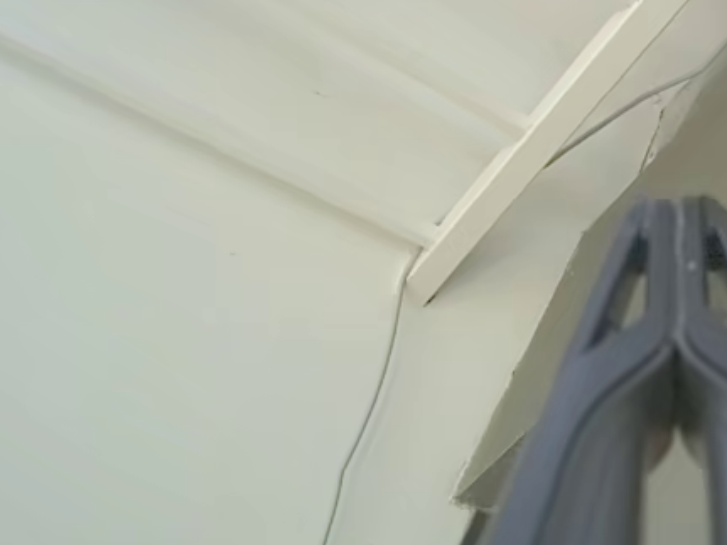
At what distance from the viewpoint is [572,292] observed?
1.017m

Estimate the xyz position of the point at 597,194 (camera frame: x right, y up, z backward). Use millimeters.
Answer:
(301, 97, -1067)

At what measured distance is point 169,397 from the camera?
991 mm

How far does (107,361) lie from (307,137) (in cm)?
30.3

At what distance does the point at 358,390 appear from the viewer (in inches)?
40.58

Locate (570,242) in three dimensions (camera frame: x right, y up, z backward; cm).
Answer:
(26.3, 3.4, -106.8)

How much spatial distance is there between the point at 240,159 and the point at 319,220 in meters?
0.109

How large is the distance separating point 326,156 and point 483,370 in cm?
32.5

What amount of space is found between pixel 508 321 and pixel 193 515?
39.5cm

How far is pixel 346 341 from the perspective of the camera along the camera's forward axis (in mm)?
1024

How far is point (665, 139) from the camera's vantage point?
0.972m

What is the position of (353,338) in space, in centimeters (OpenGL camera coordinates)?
(-0.7, -7.5, -102.5)

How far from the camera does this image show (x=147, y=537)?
39.27 inches

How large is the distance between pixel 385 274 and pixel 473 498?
294 millimetres

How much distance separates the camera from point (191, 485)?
1002mm

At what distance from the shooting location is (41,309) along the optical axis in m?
0.961

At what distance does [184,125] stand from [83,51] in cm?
11.7

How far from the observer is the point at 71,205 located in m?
0.958
